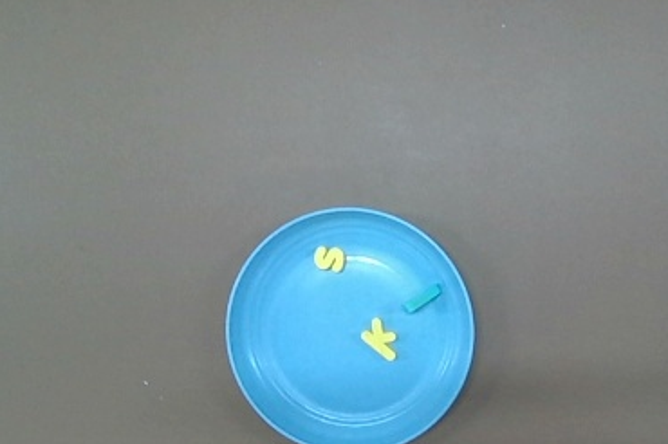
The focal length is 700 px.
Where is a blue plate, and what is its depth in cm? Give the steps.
Position in the image: (342, 280)
Endpoints: (262, 243), (438, 419)
Size in the image = sqrt((438 - 262)^2 + (419 - 243)^2) = 249 px
Actual size ≈ 19.8 cm
Depth = focal length * actual size / size in the image = 700 * 19.8 / 249 = 55.7 cm
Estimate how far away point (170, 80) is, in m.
0.573
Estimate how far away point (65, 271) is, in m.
0.588
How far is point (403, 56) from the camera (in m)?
0.562
